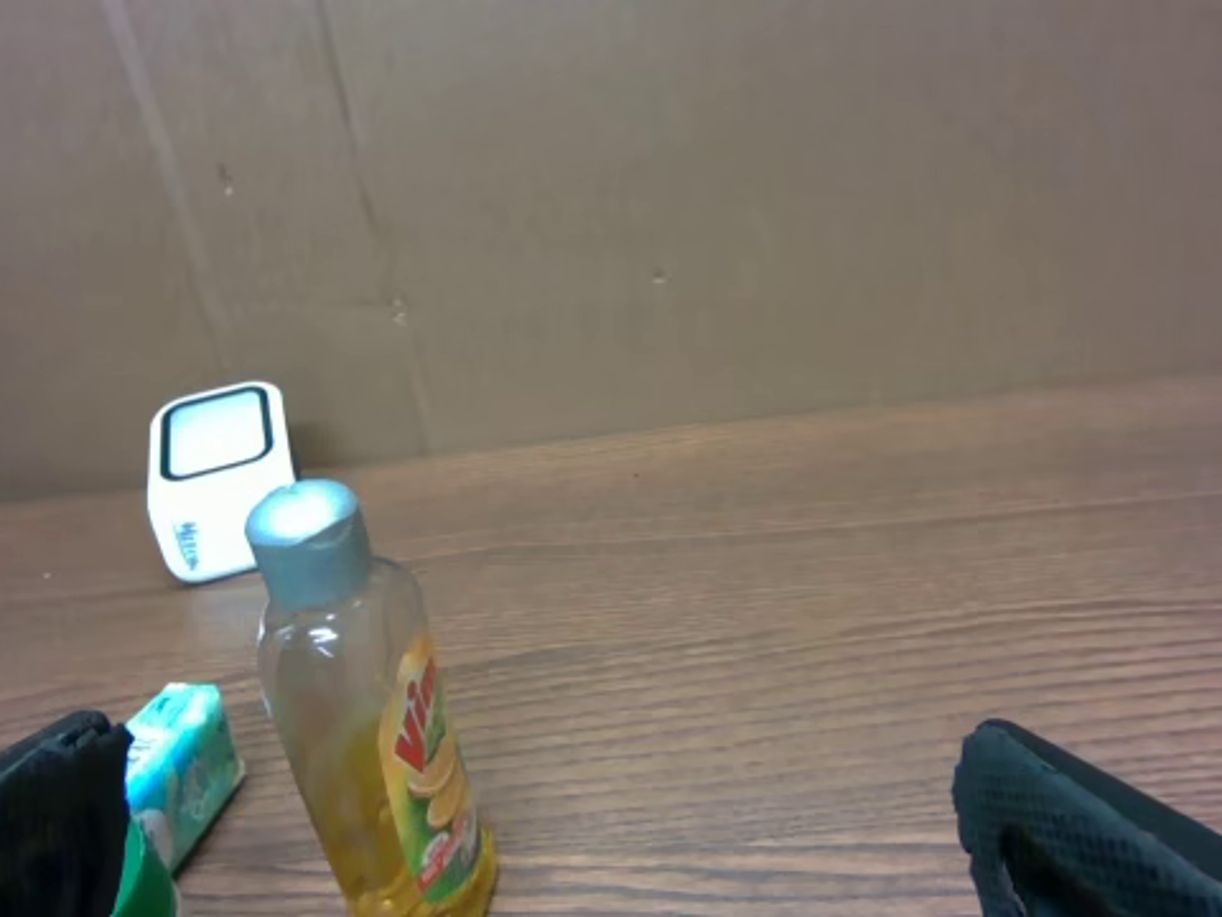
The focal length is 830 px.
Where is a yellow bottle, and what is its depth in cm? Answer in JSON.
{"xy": [347, 648], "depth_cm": 22.8}
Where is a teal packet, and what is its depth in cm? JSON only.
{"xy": [182, 775], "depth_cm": 32.0}
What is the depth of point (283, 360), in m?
0.642
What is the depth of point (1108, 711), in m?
0.324
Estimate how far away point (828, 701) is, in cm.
35.2
